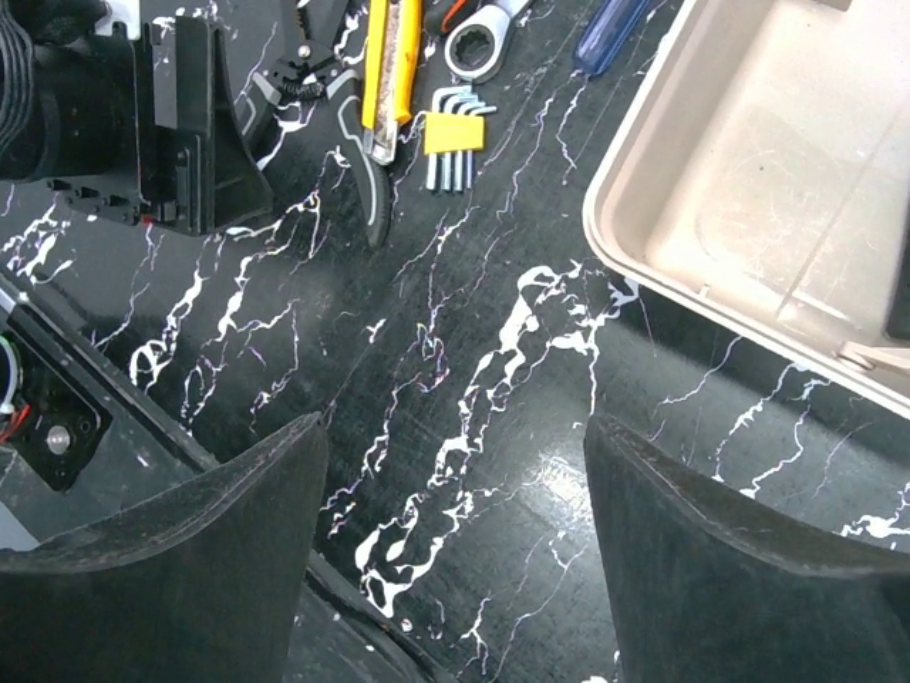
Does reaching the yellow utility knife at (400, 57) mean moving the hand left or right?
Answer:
left
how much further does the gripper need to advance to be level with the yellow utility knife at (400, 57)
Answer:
264 millimeters
